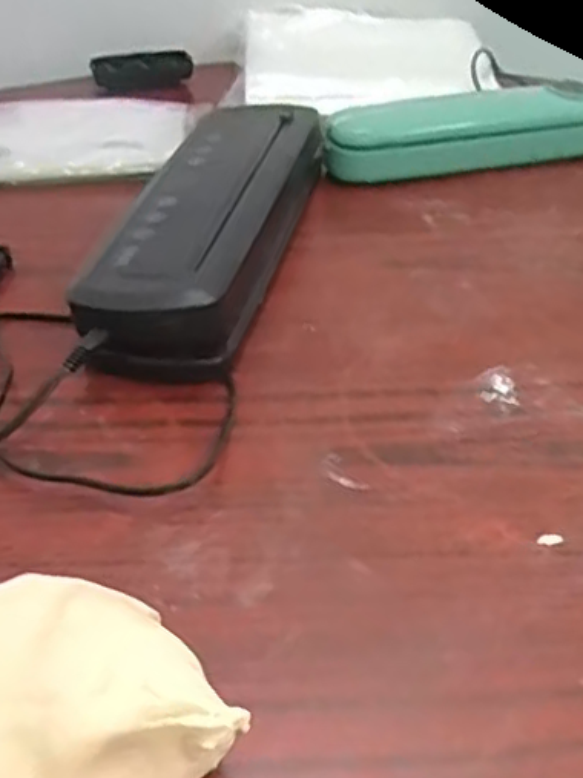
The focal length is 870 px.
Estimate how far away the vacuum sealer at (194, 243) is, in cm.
64.8
